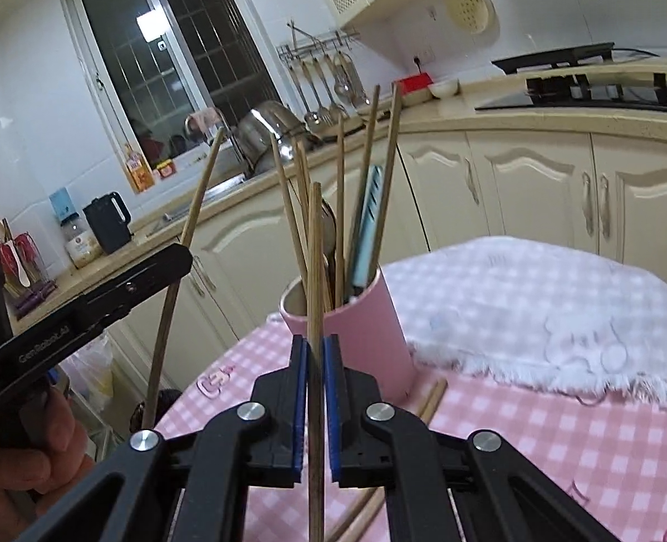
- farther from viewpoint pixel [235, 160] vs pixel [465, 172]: pixel [235, 160]
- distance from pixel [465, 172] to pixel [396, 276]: 676 mm
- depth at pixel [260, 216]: 1145 mm
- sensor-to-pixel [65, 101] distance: 1137 mm
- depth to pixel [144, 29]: 1253 mm
